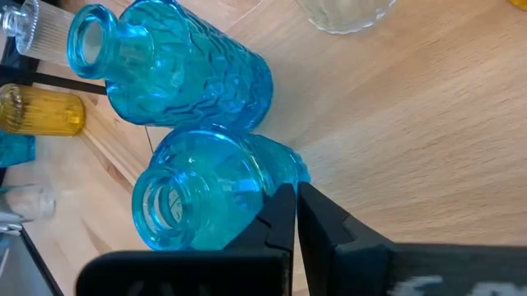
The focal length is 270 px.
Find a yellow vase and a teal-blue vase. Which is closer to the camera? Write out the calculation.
Yellow vase: at (43, 112), depth ≈ 33.4 cm
Teal-blue vase: at (185, 77), depth ≈ 11.8 cm
Compare the depths: 11.8 < 33.4
Answer: teal-blue vase
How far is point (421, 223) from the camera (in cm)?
14.6
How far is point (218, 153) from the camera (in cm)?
11.6
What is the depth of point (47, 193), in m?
0.42
